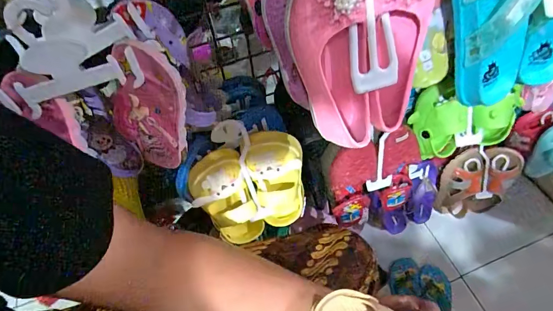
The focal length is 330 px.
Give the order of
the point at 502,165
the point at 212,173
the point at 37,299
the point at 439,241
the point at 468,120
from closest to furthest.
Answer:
the point at 37,299
the point at 212,173
the point at 468,120
the point at 502,165
the point at 439,241

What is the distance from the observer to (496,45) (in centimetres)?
31.8

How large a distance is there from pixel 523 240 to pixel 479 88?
86.2 centimetres

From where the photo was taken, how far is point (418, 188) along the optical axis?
76.8 cm

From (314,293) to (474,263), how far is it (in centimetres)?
79.1

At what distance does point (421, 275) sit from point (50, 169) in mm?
989

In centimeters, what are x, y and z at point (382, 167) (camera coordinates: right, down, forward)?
(15.8, 1.7, 49.7)

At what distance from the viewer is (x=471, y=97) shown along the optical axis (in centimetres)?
36.5

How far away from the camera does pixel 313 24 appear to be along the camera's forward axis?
0.25 meters

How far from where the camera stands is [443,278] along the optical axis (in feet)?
3.12

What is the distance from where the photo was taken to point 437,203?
835 millimetres

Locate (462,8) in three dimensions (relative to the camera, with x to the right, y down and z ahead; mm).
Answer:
(174, -137, 311)

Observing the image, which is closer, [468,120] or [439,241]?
[468,120]

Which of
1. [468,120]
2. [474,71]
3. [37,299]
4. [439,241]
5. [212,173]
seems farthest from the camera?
[439,241]

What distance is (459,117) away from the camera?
1.575ft

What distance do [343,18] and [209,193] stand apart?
0.28 m

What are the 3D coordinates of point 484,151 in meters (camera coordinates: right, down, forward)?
(0.478, -0.010, 0.765)

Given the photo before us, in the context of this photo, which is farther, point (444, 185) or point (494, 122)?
point (444, 185)

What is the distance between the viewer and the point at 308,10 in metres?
0.24

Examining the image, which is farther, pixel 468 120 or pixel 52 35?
pixel 468 120

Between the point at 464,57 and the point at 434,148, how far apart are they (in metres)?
0.22

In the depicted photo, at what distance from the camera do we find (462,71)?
346 mm

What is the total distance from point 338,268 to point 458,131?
0.28m
